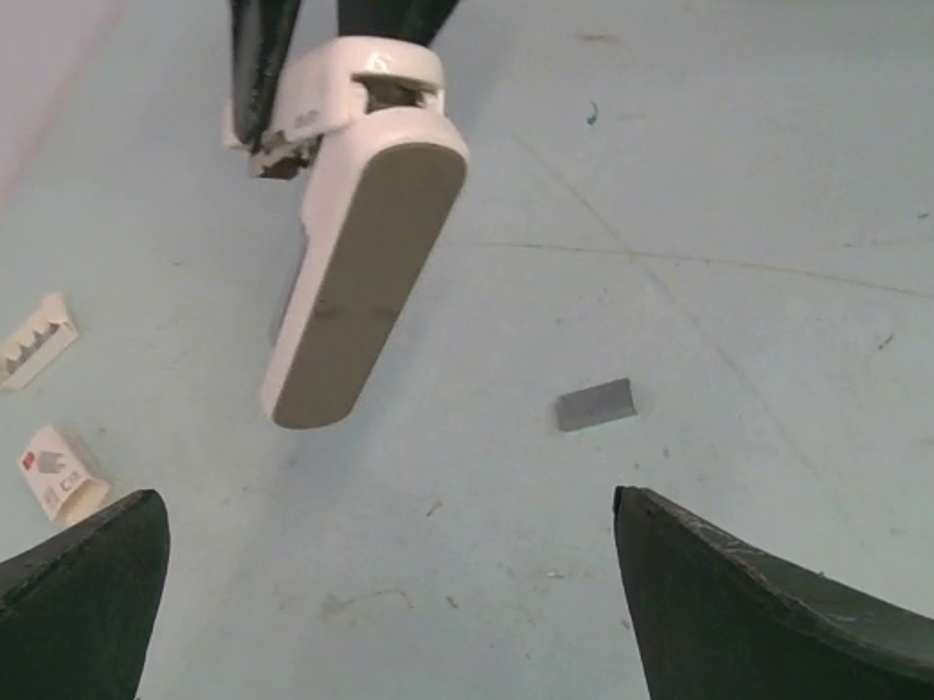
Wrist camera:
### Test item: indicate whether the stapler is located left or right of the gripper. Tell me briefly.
Pretty sure it's left.

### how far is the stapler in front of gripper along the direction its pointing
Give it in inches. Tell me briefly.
About 3.0 inches, forward only.

